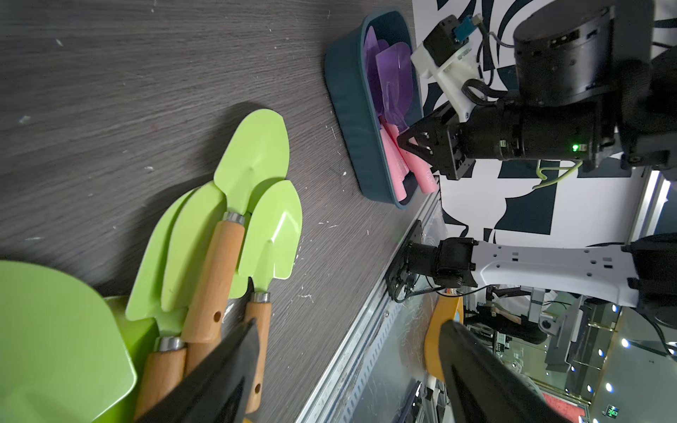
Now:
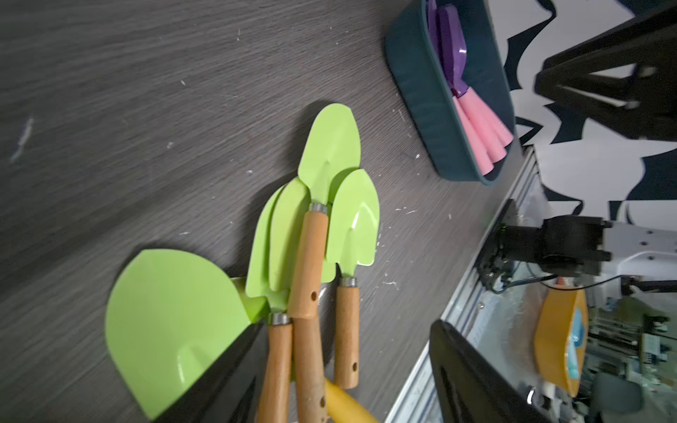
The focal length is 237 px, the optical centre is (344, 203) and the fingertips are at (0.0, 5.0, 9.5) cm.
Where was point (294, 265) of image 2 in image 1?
[197, 280]
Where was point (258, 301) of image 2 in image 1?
[142, 325]
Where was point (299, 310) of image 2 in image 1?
[197, 333]
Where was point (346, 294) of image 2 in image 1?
[256, 310]
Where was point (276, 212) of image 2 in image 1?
[180, 219]
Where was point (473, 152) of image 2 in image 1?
[391, 179]
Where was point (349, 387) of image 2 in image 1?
[250, 411]
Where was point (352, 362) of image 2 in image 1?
[255, 384]
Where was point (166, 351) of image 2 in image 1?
out of view
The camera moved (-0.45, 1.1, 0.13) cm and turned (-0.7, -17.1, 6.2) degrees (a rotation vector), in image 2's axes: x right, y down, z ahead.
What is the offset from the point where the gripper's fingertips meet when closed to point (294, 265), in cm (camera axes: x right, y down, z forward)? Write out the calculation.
In image 1: (197, 280)
Lens distortion: small
Without the rotation = (197, 280) rotated by (0.7, 17.1, -6.2) degrees = (290, 278)
Disparity in y = 278 - 265 = 13 px
Pixels from centre = 278 - 203 = 75 px
Depth = (focal length * move down - pixels from centre * move ahead) / disparity = (237 * 1.1 - 75 * 0.13) / 13 = (260.7 - 9.75) / 13 = 250.95 / 13 = 19.3 cm
Right of the camera: about -4.0 cm
Down from the camera: about 4.7 cm
Offset = (right, down, depth) - fingertips = (-4.0, 4.7, 19.3) - (0.0, 5.0, 9.5) = (-4.0, -0.3, 9.8) cm
Between the fingers? no
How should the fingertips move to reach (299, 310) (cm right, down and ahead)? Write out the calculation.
In image 1: (197, 333)
Lens distortion: small
Without the rotation = (197, 333) rotated by (0.7, 17.1, -6.2) degrees = (295, 324)
Disparity in y = 324 - 310 = 14 px
Pixels from centre = 324 - 203 = 121 px
Depth = (focal length * move down - pixels from centre * move ahead) / disparity = (237 * 1.1 - 121 * 0.13) / 14 = (260.7 - 15.73) / 14 = 244.97 / 14 = 17.5 cm
Right of the camera: about -3.3 cm
Down from the camera: about 7.4 cm
Offset = (right, down, depth) - fingertips = (-3.3, 7.4, 17.5) - (0.0, 5.0, 9.5) = (-3.3, 2.4, 8.0) cm
Between the fingers? no
